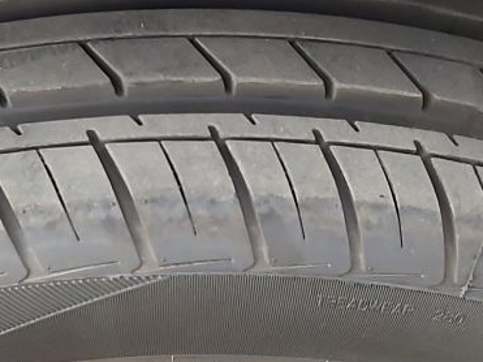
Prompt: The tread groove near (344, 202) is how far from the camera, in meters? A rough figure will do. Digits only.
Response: 0.68

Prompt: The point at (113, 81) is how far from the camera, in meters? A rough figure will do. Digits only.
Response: 0.69

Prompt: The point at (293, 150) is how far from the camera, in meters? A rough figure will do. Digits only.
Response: 0.69

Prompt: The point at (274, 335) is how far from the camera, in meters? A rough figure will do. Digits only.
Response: 0.72

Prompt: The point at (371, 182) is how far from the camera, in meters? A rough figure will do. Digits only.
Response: 0.69

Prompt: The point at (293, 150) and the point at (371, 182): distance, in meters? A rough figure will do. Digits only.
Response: 0.04

